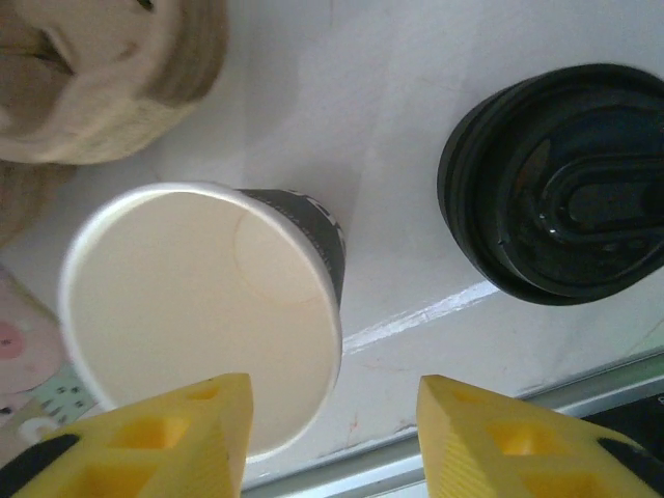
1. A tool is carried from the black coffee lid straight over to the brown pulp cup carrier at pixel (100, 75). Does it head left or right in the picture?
Left
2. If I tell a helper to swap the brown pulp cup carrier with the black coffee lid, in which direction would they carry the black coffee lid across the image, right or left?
Left
